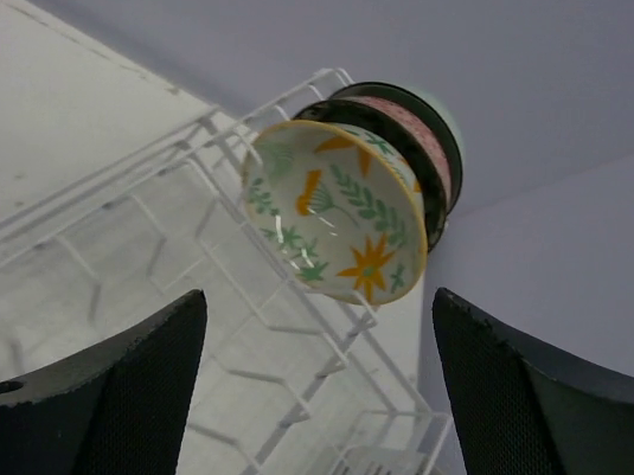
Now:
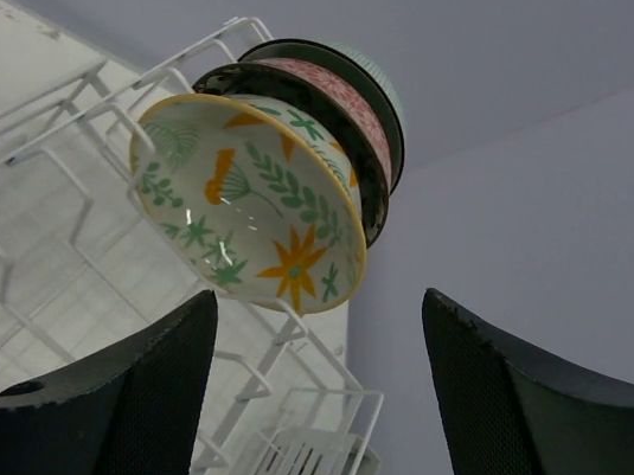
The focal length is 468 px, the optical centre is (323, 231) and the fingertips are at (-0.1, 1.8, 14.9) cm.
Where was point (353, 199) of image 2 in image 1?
[416, 202]
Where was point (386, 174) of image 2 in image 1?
[445, 185]
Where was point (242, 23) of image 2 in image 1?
[329, 73]
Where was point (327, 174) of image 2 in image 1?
[395, 179]
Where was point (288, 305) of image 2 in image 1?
[362, 297]
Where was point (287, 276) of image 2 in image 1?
[361, 275]
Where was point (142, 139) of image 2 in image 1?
[253, 156]
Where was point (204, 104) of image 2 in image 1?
[302, 129]
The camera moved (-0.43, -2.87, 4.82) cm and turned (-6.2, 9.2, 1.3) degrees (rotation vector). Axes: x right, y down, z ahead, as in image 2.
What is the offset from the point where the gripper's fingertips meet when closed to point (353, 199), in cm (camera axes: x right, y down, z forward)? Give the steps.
In image 1: (416, 202)
Lens distortion: small
Corrected for the turn = (416, 202) rotated by (6.2, -9.2, -1.3) degrees = (339, 150)
Parallax in y = 150 − 199 = -49 px
Pixels from centre = 150 − 231 = -81 px
Depth = (focal length × move down − pixels from centre × move ahead) ÷ parallax = (468 × (-2.87) − (-81) × 4.82) ÷ (-49) = (-1343.16 − (-390.42)) ÷ (-49) = -952.74 ÷ (-49) = 19.4 cm
Right of the camera = (x − centre x) × depth ÷ focal length = (353 − 323) × 19.4 ÷ 468 = 1.2 cm
Down from the camera = (y − centre y) × depth ÷ focal length = (199 − 231) × 19.4 ÷ 468 = -1.3 cm
From the fingertips = (right, down, depth) − fingertips = (1.2, -1.3, 19.4) − (-0.1, 1.8, 14.9) = (1.3, -3.1, 4.5) cm
Is that point where the fingertips would close? no
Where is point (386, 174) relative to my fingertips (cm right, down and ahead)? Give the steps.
In image 1: (445, 185)
Lens distortion: small
Corrected for the turn = (445, 185) rotated by (6.2, -9.2, -1.3) degrees = (367, 133)
Parallax in y = 133 − 174 = -41 px
Pixels from centre = 133 − 231 = -98 px
Depth = (focal length × move down − pixels from centre × move ahead) ÷ parallax = (468 × (-2.87) − (-98) × 4.82) ÷ (-41) = (-1343.16 − (-472.36)) ÷ (-41) = -870.8 ÷ (-41) = 21.2 cm
Right of the camera = (x − centre x) × depth ÷ focal length = (386 − 323) × 21.2 ÷ 468 = 2.9 cm
Down from the camera = (y − centre y) × depth ÷ focal length = (174 − 231) × 21.2 ÷ 468 = -2.6 cm
From the fingertips = (right, down, depth) − fingertips = (2.9, -2.6, 21.2) − (-0.1, 1.8, 14.9) = (3.0, -4.4, 6.3) cm
Is that point where the fingertips would close? no
